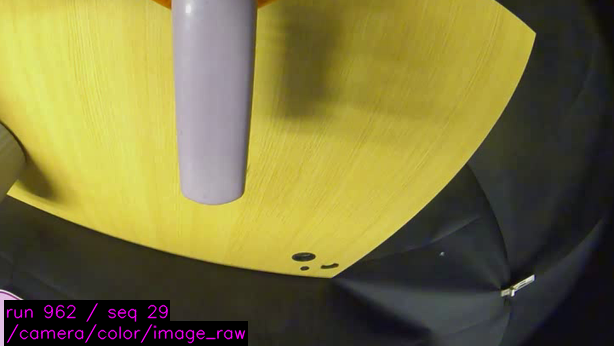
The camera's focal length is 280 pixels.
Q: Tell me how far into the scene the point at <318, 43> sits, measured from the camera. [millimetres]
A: Roughly 245 mm.
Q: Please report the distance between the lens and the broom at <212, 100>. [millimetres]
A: 110 mm or so.
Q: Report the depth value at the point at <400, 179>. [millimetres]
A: It's roughly 421 mm from the lens.
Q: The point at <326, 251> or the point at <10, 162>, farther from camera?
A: The point at <326, 251>.
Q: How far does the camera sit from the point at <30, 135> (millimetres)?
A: 292 mm from the camera.
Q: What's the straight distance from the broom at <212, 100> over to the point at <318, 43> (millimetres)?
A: 183 mm
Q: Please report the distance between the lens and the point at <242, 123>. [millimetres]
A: Close to 124 mm.
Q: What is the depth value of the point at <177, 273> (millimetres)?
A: I'd estimate 566 mm.
